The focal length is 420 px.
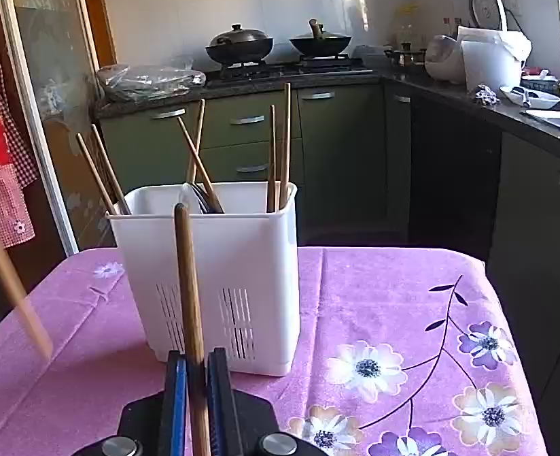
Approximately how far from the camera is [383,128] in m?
1.887

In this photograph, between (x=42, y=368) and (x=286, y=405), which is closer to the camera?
(x=286, y=405)

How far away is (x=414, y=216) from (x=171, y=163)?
1097 mm

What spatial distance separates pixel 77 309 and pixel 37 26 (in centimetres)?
129.4

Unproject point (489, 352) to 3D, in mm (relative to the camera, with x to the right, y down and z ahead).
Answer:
(208, 111, 356)

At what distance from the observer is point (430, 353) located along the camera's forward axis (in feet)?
1.216

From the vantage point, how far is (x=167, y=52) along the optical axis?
2111 millimetres

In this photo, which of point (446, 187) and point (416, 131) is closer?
point (446, 187)

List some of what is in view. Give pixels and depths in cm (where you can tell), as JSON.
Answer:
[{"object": "desk", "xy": [71, 375], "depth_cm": 36.4}, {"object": "white slotted utensil holder", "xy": [214, 280], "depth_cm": 31.8}, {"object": "darker brown chopstick", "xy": [190, 307]}]

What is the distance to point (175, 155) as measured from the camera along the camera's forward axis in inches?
72.35

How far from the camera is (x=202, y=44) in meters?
2.120

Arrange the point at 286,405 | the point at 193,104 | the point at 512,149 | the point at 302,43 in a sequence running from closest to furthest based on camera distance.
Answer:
the point at 286,405 < the point at 512,149 < the point at 193,104 < the point at 302,43

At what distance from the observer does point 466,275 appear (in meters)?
0.478

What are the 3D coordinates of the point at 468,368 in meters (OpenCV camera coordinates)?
(0.181, 0.122, 0.346)

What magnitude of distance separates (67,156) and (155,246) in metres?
1.309

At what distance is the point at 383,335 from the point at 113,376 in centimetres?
26.9

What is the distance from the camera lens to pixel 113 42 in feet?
6.722

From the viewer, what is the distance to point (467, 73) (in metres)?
1.273
